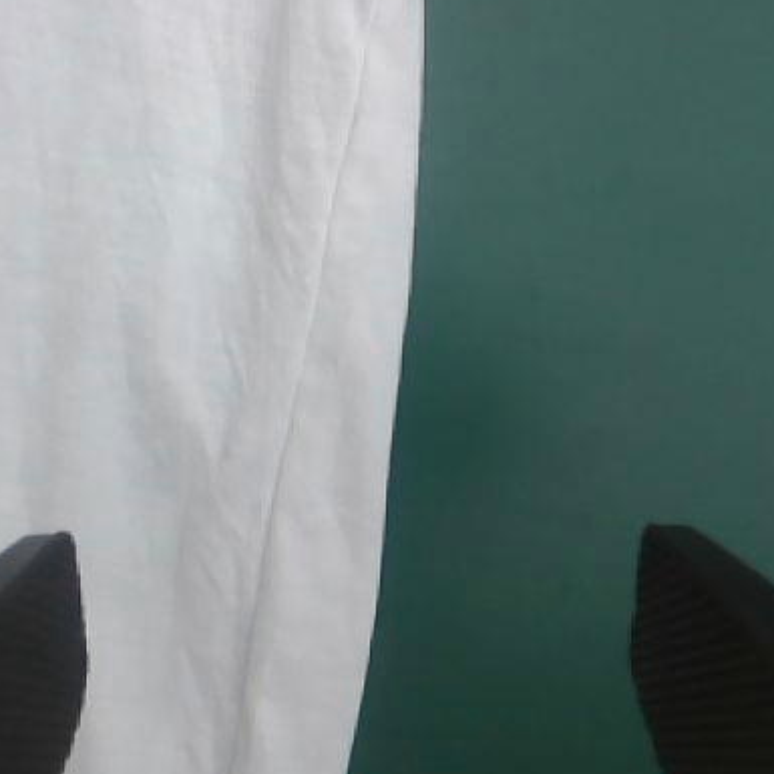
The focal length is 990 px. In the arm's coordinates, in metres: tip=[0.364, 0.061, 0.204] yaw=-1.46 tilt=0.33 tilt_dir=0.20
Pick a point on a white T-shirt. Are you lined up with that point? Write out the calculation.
White T-shirt: at (53, 175)
Where the gripper would land: (353, 454)
Error right in the picture ≈ -0.074 m
Error up in the picture ≈ 0.066 m
Picture right, in the arm's axes = (cos(yaw), sin(yaw)) = (cos(-1.46), sin(-1.46)) = (0.111, -0.994)
Picture up, in the arm's axes = (-sin(yaw), cos(yaw)) = (0.994, 0.111)
Move = error right × picture right + error up × picture up = -0.074 × (0.111, -0.994) + 0.066 × (0.994, 0.111) = (0.057, 0.081) m
Goal = tip + move = (0.364, 0.061) + (0.057, 0.081) = (0.421, 0.142) m
Distance to move = √(0.057² + 0.081²) = 0.099 m
Lined up (within 0.02 m)? 0.099 ≥ 0.02, so no
